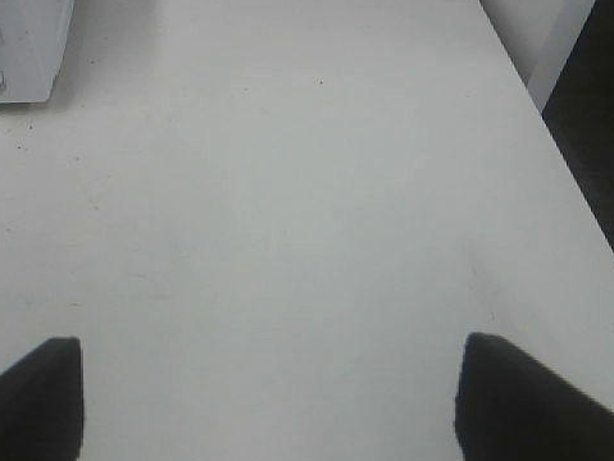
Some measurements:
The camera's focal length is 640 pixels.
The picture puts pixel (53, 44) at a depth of 506 mm.
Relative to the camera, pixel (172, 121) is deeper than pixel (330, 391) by 139 mm.
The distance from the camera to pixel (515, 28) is 626 mm.
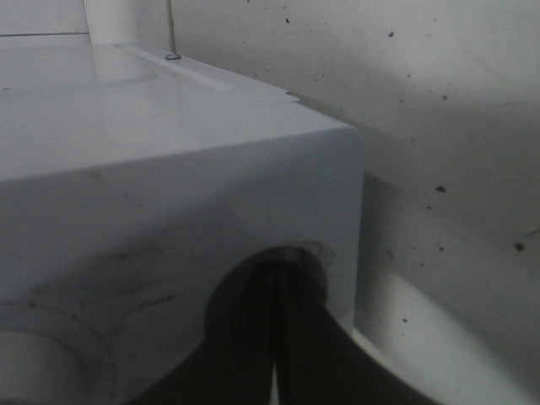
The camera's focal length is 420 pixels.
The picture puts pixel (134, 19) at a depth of 432 mm.
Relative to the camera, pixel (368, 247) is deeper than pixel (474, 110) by 46 mm.
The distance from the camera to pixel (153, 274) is 90 mm.
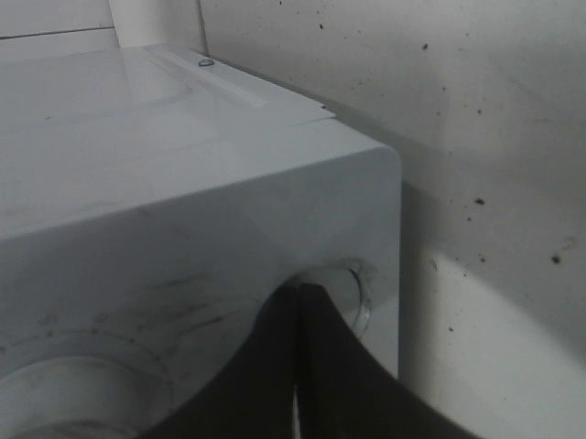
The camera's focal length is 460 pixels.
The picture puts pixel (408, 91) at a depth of 139 mm.
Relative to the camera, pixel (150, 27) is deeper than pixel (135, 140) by 392 mm.
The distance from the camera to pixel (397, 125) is 148 mm.
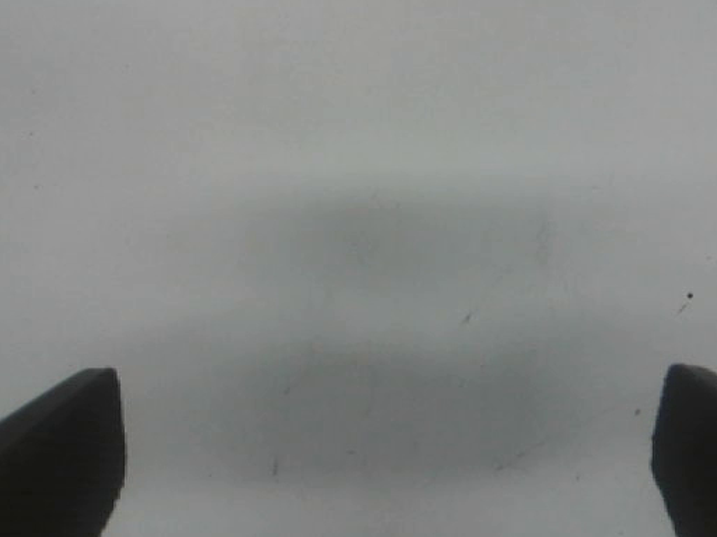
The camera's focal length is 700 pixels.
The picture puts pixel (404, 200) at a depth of 221 mm.
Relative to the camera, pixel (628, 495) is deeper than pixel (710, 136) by 39 mm.
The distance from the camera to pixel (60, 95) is 198 mm.
